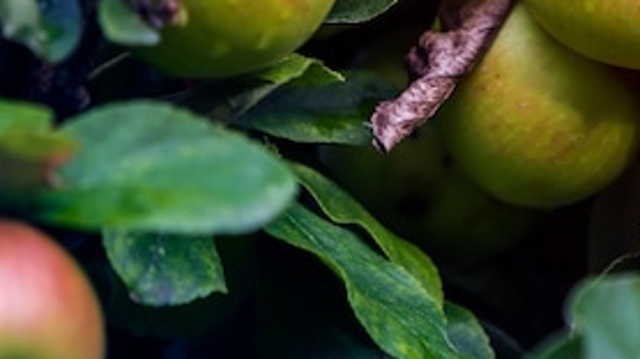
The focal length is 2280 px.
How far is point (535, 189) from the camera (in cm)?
61.4
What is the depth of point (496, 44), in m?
0.61
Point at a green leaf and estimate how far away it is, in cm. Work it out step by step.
Pixel: (164, 176)
Edge pixels: (61, 166), (293, 182)
Span in pixels = √((293 − 61)² + (182 − 166)²) = 233 px
Physical span ≈ 4.9 cm
Depth = focal length × physical span / span in pixels = 2280 × 4.9 / 233 = 47.9 cm
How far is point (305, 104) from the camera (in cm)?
59.3
